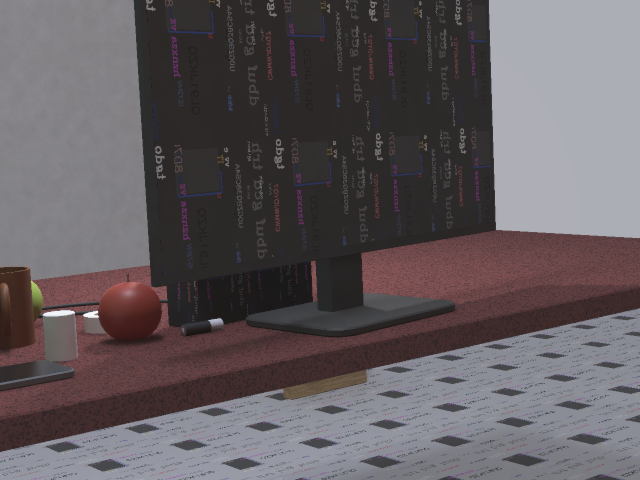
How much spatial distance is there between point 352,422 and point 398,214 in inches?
74.50

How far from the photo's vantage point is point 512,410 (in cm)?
328.9

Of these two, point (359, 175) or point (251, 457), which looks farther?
point (251, 457)

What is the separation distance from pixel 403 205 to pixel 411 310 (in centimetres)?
15.2

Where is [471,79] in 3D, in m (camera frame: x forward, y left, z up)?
(1.525, -0.202, 0.214)

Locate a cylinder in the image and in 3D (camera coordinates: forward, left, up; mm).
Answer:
(60, 336), at (1188, 269, -100)

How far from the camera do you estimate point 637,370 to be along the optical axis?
12.197 feet

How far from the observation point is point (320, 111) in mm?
1322

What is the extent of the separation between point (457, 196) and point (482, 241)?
65.1 centimetres

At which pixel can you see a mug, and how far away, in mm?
(16, 308), 1278 mm

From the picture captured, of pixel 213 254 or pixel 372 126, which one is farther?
pixel 372 126

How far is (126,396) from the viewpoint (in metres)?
1.042

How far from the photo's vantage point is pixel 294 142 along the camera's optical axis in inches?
50.95

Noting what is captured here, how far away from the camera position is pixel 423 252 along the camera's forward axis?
201.7cm

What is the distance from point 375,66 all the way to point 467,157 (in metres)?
0.214

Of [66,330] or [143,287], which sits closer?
[66,330]

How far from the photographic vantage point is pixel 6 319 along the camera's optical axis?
4.063 feet

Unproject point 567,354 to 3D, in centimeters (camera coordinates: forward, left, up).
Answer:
(401.3, -86.7, -40.1)

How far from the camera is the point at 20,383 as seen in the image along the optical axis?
1.076 meters
